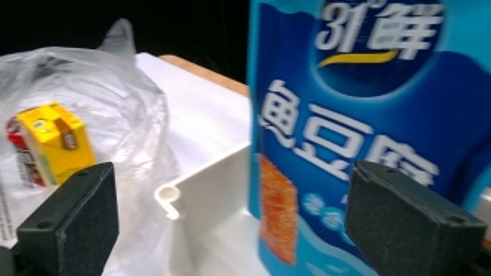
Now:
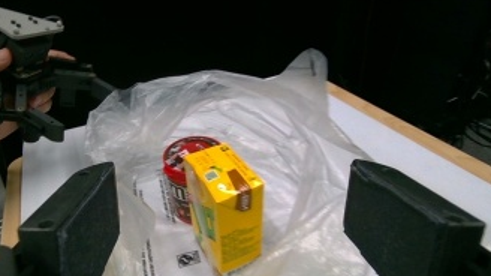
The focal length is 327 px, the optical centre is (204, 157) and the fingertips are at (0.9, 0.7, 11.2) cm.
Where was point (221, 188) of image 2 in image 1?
[45, 132]
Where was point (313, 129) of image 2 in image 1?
[133, 84]
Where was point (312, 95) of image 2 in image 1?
[127, 55]
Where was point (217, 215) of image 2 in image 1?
[49, 157]
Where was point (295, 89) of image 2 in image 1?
[116, 53]
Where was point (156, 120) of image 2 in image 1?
out of view
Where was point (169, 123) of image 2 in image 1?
[13, 96]
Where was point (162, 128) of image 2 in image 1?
[6, 101]
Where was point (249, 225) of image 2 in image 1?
[82, 164]
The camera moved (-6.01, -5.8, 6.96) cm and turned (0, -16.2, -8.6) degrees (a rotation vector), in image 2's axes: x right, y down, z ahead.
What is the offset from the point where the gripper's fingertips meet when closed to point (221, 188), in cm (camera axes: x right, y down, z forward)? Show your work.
Match in image 1: (45, 132)
Lens distortion: small
Corrected for the turn = (45, 132) rotated by (0, 16.2, 8.6) degrees = (152, 119)
Shift in x = 152 - 221 = -69 px
Pixels from centre = 152 - 204 = -52 px
Depth = (focal length * move right - pixels from centre * move ahead) / shift = (327 * (-6.01) - (-52) * 6.96) / (-69) = (-1965.27 - (-361.92)) / (-69) = -1603.35 / (-69) = 23.2 cm
Right of the camera = (x - centre x) * depth / focal length = (221 - 204) * 23.2 / 327 = 1.2 cm
Down from the camera = (y - centre y) * depth / focal length = (188 - 157) * 23.2 / 327 = 2.2 cm
Offset = (right, down, depth) - fingertips = (1.2, 2.2, 23.2) - (0.9, 0.7, 11.2) = (0.3, 1.5, 12.0) cm
If I closed now, would that point be between the fingertips? no
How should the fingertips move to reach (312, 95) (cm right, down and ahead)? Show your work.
Match in image 1: (127, 55)
Lens distortion: small
Corrected for the turn = (127, 55) rotated by (0, 16.2, 8.6) degrees = (236, 54)
Shift in x = 236 - 312 = -76 px
Pixels from centre = 236 - 204 = 32 px
Depth = (focal length * move right - pixels from centre * move ahead) / shift = (327 * (-6.01) - 32 * 6.96) / (-76) = (-1965.27 - 222.72) / (-76) = -2187.99 / (-76) = 28.8 cm
Right of the camera = (x - centre x) * depth / focal length = (312 - 204) * 28.8 / 327 = 9.5 cm
Down from the camera = (y - centre y) * depth / focal length = (95 - 157) * 28.8 / 327 = -5.5 cm
Offset = (right, down, depth) - fingertips = (9.5, -5.5, 28.8) - (0.9, 0.7, 11.2) = (8.6, -6.2, 17.6) cm
If I closed now, would that point be between the fingertips? no
